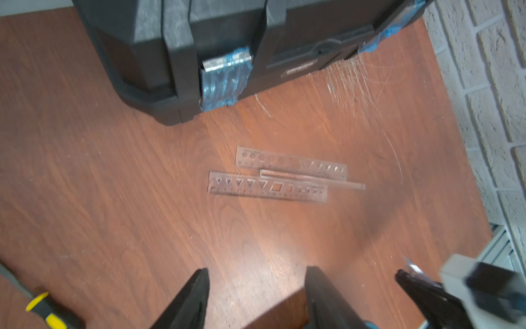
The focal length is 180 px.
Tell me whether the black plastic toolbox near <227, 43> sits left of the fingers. Yep.
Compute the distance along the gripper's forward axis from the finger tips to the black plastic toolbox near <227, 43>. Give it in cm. 10.8
